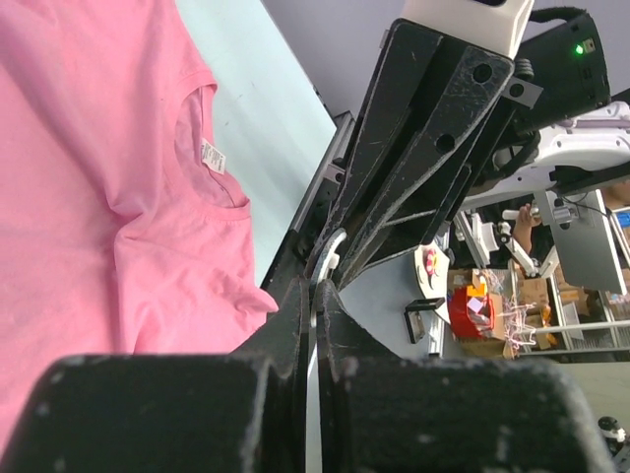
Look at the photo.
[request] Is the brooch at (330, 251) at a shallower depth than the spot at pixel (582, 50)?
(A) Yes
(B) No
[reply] A
